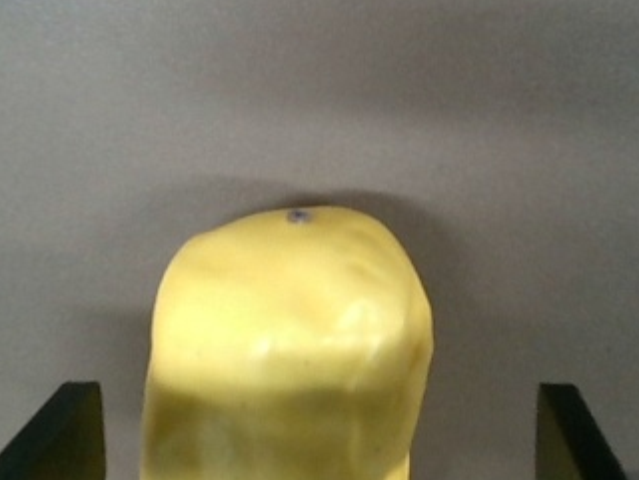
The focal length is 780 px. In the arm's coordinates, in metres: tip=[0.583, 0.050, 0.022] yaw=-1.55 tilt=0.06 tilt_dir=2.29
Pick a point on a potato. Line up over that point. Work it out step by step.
Potato: at (286, 407)
Going straight down, the gripper lands at: (320, 437)
Offset right in the image ≈ -0.005 m
Offset up in the image ≈ 0.016 m
Image right, in the arm's axes = (cos(yaw), sin(yaw)) = (cos(-1.55), sin(-1.55)) = (0.021, -1.000)
Image up, in the arm's axes = (-sin(yaw), cos(yaw)) = (1.000, 0.021)
Move = offset right * image right + offset up * image up = -0.005 * (0.021, -1.000) + 0.016 * (1.000, 0.021) = (0.016, 0.005) m
New position = tip + move = (0.583, 0.050) + (0.016, 0.005) = (0.599, 0.055) m
Length of the move = sqrt(0.016^2 + 0.005^2) = 0.017 m
Lined up before the move (within 0.02 m)? 0.017 < 0.02, so yes
